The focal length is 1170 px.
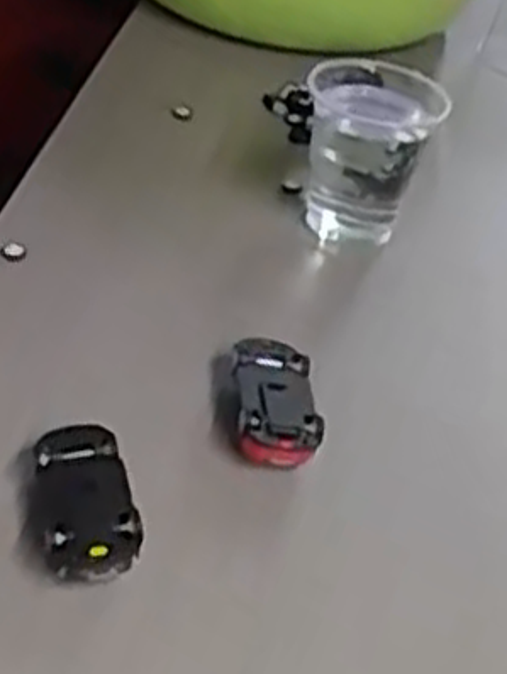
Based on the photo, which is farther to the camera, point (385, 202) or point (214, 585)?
point (385, 202)

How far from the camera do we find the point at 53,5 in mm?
1331

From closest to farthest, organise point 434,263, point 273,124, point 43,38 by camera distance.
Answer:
1. point 434,263
2. point 273,124
3. point 43,38

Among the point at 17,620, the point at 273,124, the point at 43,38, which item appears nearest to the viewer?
the point at 17,620

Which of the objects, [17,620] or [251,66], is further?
[251,66]

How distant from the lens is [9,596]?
0.387m

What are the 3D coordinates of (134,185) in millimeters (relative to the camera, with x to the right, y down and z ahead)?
(-61, -78, 602)

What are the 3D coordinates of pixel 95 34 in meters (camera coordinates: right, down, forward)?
(-0.173, -0.332, 1.271)

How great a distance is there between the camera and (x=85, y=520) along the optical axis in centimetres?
37.9

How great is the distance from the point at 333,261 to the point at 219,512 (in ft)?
0.576

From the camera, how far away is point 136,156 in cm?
62.1

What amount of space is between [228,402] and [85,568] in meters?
0.113

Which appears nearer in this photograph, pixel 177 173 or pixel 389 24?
pixel 177 173

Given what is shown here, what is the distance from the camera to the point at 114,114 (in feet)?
2.105

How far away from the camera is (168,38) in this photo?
0.720 metres

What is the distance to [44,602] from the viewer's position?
0.388 meters

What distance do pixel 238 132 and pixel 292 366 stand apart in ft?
0.719

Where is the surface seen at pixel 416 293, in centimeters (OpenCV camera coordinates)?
(7.9, -2.1, 56.6)

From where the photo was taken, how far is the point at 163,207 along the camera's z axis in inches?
23.31

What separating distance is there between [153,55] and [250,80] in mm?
63

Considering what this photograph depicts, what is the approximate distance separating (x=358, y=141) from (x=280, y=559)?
0.729 feet

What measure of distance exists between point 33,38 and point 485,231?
2.919ft

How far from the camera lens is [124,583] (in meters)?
0.400
